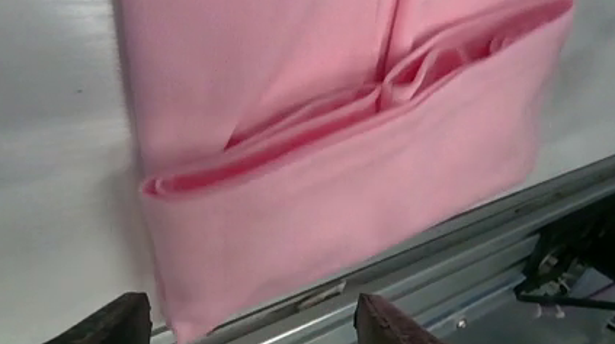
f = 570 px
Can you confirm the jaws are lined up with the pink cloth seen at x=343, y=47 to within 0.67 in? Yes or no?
No
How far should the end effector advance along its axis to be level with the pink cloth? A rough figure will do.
4 in
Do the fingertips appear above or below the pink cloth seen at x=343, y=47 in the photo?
Below
